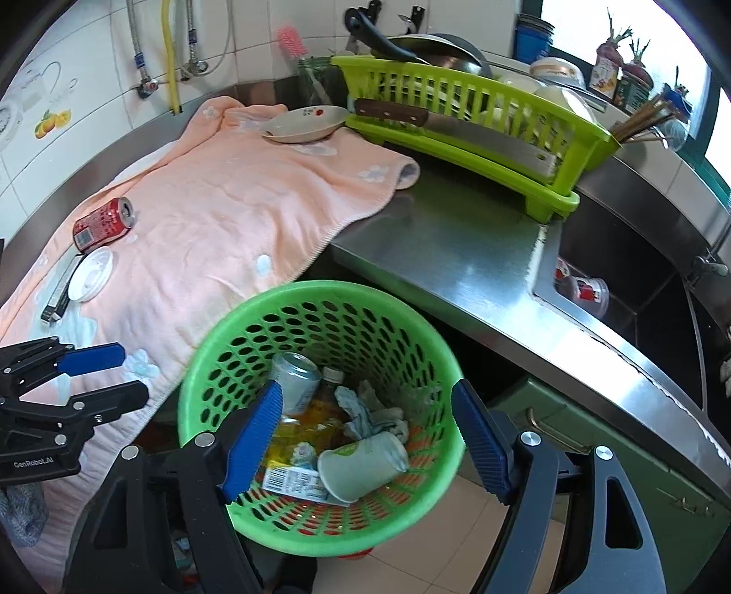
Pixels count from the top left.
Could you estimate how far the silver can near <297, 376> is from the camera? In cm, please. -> approx. 30.8 centimetres
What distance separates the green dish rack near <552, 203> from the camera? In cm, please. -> approx. 28.9 centimetres
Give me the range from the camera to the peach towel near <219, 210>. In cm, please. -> approx. 32.2 centimetres
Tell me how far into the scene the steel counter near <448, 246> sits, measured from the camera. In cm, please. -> approx. 29.9 centimetres
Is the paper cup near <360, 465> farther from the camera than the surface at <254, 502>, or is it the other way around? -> the paper cup near <360, 465>
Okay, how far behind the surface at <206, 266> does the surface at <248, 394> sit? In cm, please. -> approx. 6.4 centimetres
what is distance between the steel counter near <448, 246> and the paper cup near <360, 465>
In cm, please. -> approx. 25.7 centimetres
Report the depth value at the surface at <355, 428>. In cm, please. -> approx. 31.8 centimetres
